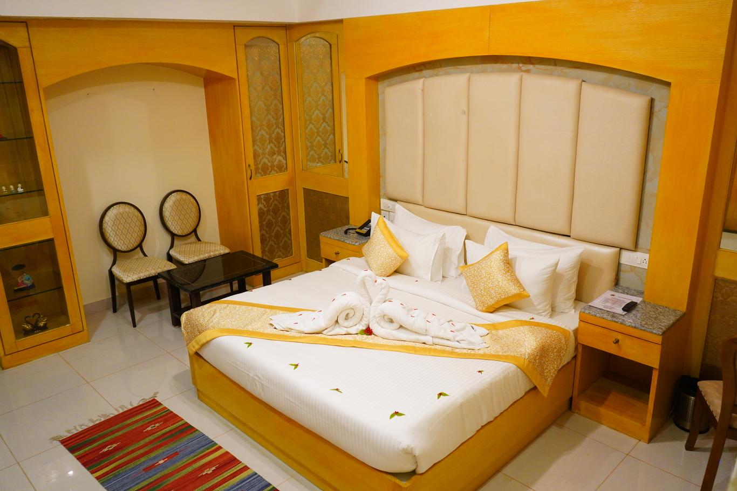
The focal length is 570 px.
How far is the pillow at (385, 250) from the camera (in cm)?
406.6
